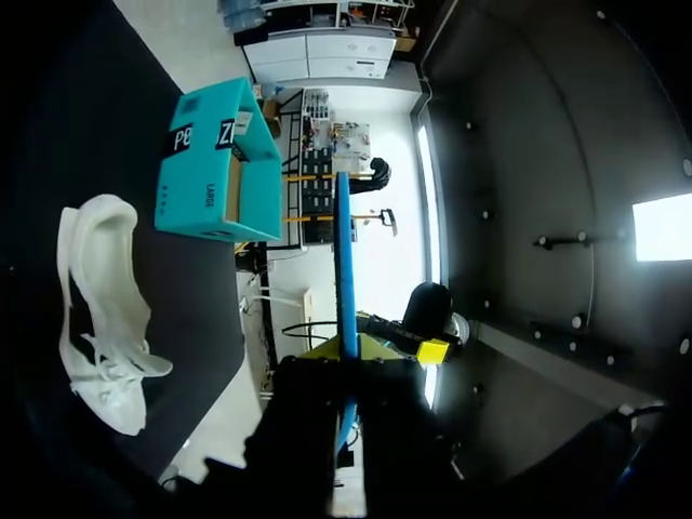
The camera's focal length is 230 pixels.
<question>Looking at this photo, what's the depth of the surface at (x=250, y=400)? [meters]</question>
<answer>Roughly 2.06 metres.</answer>
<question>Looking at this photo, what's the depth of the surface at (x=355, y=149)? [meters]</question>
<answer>Roughly 3.27 metres.</answer>
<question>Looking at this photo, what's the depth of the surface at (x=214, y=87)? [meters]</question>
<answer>Roughly 0.29 metres.</answer>
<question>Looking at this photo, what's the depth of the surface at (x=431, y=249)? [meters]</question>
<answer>Roughly 3.07 metres.</answer>
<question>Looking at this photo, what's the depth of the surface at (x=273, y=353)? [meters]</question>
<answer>Roughly 3.14 metres.</answer>
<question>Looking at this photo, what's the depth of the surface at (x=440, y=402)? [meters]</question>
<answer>Roughly 3.06 metres.</answer>
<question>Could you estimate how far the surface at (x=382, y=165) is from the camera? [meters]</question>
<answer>I'd estimate 2.46 metres.</answer>
